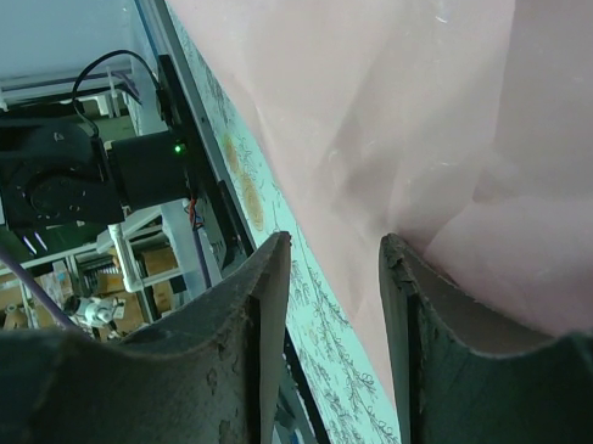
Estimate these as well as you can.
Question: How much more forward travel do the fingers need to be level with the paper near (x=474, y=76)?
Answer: 0.008 meters

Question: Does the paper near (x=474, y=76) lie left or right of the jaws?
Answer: right

